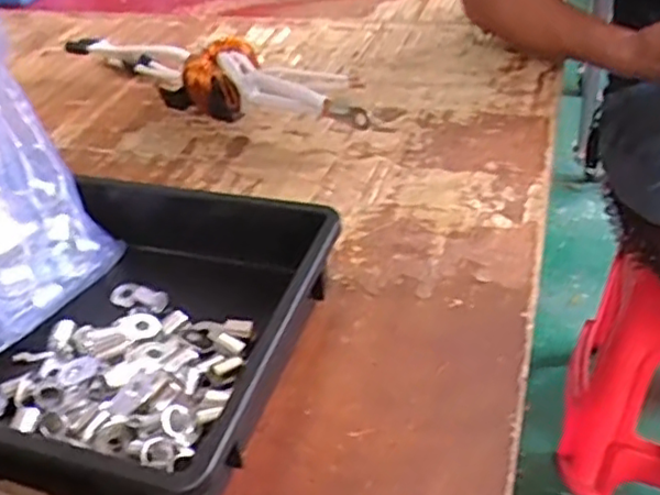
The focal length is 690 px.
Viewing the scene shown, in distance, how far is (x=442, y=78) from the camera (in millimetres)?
851

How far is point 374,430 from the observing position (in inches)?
17.07

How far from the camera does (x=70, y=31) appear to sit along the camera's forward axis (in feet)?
3.551

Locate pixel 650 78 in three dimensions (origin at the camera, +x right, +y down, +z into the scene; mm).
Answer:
(328, -173, 706)

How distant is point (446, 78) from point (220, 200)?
41.4 cm

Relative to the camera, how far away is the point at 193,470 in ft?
1.161

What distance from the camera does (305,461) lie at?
42.3 cm

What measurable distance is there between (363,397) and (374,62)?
1.928ft

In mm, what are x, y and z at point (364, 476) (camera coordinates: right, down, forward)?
(21, 137, 411)

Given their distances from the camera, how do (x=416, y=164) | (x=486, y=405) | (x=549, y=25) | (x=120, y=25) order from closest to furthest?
1. (x=486, y=405)
2. (x=416, y=164)
3. (x=549, y=25)
4. (x=120, y=25)

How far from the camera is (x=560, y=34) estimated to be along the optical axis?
77.4cm

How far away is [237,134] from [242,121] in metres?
0.033

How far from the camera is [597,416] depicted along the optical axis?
1.096 m

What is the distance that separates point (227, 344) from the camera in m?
0.475

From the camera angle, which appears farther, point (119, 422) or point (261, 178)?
point (261, 178)

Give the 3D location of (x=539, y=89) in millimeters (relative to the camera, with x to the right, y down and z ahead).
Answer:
(245, -185, 808)

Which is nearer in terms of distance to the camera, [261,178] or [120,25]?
[261,178]

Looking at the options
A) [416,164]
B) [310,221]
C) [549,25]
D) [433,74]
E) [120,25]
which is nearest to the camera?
[310,221]

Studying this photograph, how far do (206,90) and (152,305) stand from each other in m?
0.334

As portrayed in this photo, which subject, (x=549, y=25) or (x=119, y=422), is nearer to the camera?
(x=119, y=422)

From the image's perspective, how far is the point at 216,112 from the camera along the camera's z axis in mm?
793

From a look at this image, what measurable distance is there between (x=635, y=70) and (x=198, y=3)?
0.790 m

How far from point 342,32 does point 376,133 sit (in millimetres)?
350
